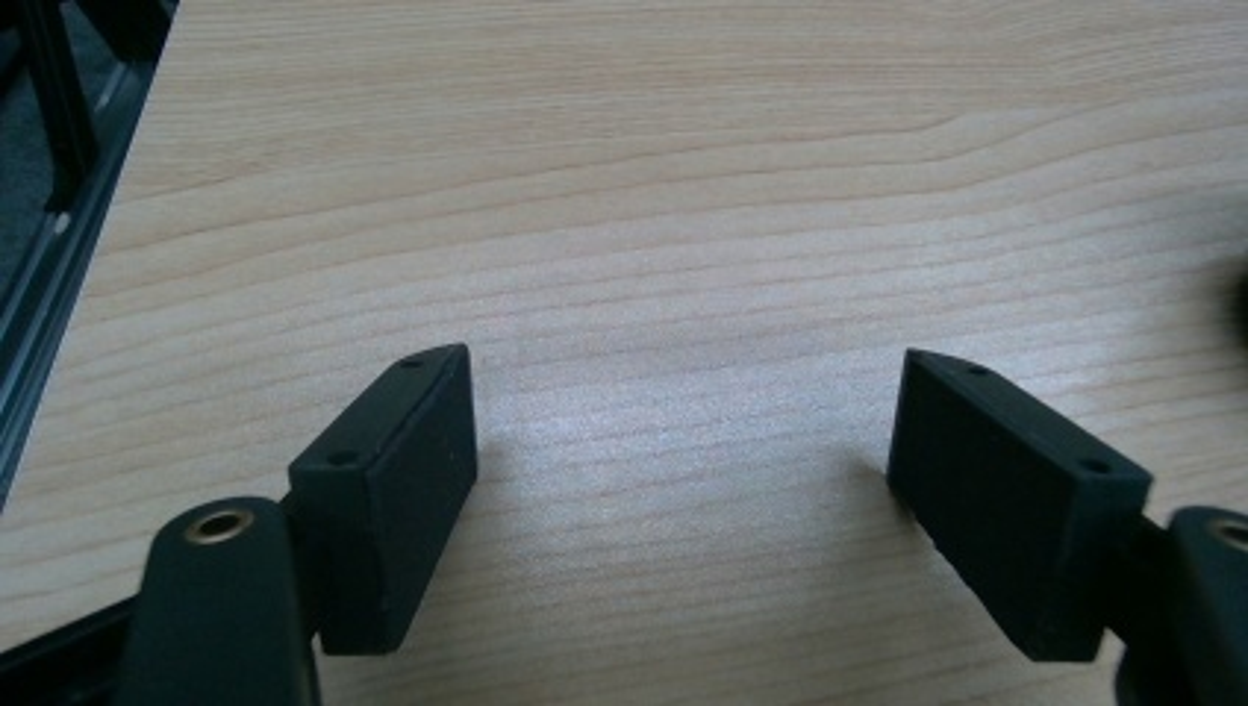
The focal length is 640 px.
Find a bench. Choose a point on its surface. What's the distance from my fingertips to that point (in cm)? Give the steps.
Where the fingertips would meet: pixel (678, 395), depth ≈ 11.4 cm
Bench: pixel (663, 177), depth ≈ 14.0 cm
Forward = object depth − fingertip depth = 14.0 − 11.4 = 2.6 cm
Right of the fingertips ≈ -0.1 cm
Down from the fingertips ≈ -4.6 cm
Total distance = √(forward² + right² + down²) = √(2.6² + (-0.1)² + (-4.6)²) = 5.3 cm
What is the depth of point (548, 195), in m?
0.14
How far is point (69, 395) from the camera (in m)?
0.12
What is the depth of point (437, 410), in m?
0.08
